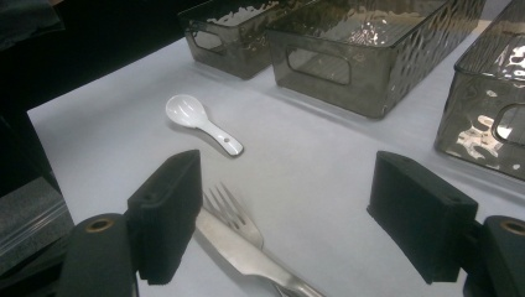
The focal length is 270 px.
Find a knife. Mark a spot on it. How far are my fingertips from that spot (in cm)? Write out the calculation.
Where the fingertips would meet: at (283, 164), depth ≈ 11.2 cm
Knife: at (250, 261), depth ≈ 17.9 cm
Forward = object depth - fingertip depth = 17.9 - 11.2 = 6.7 cm
Right of the fingertips ≈ -1.6 cm
Down from the fingertips ≈ 6.9 cm
Total distance = sqrt(forward^2 + right^2 + down^2) = sqrt(6.7^2 + (-1.6)^2 + 6.9^2) = 9.7 cm
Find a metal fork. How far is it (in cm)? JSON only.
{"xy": [223, 206], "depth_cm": 23.2}
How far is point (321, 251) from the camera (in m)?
0.188
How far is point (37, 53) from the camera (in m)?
0.938
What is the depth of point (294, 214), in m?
0.213
